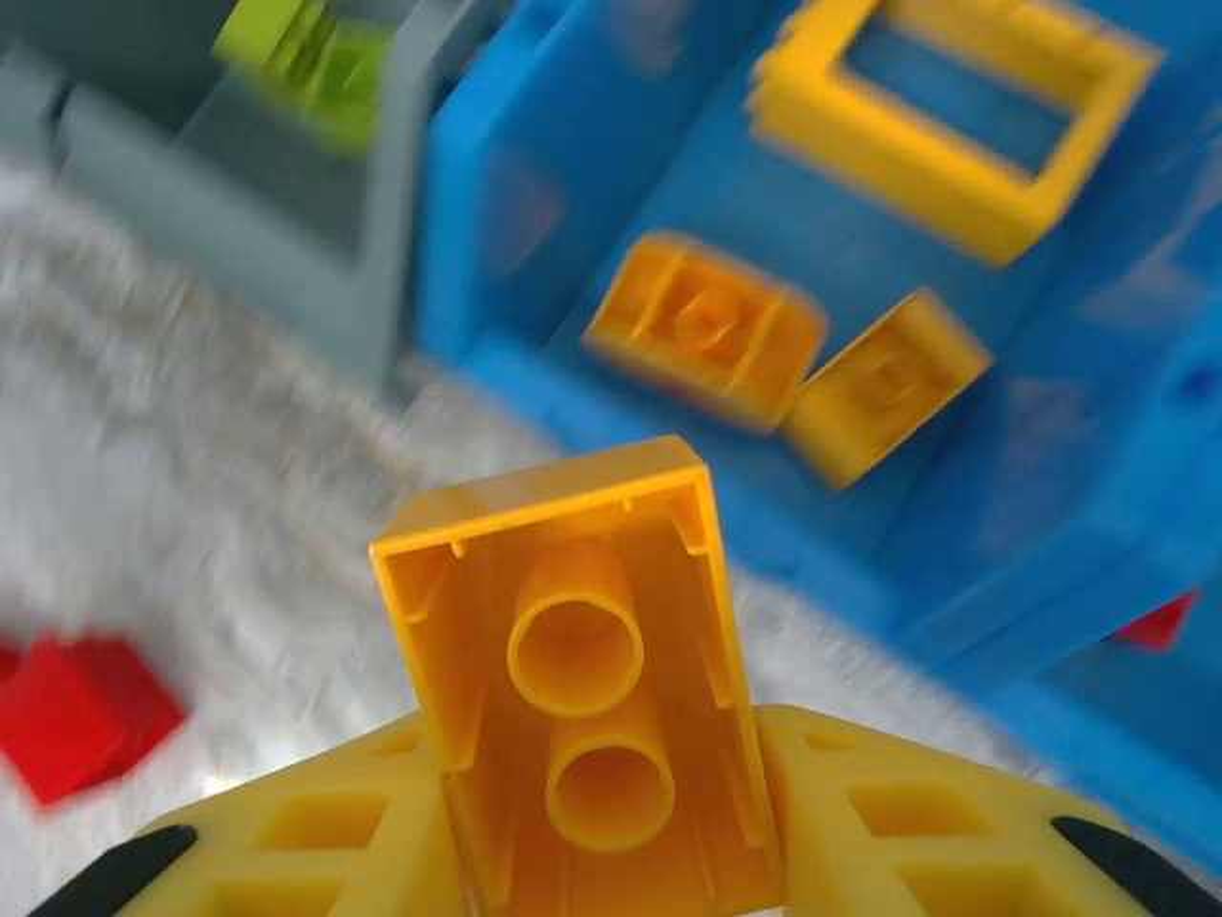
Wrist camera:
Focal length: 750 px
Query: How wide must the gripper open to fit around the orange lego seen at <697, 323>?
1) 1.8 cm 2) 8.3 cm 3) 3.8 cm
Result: 3
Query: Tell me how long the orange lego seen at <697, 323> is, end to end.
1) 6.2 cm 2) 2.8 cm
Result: 1
